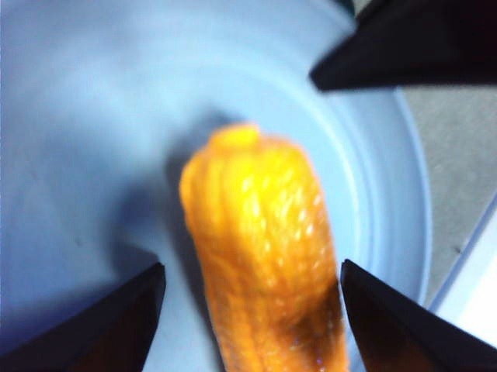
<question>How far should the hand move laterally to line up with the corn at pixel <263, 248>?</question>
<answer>right 0.2 cm</answer>
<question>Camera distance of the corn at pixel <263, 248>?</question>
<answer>10.6 cm</answer>
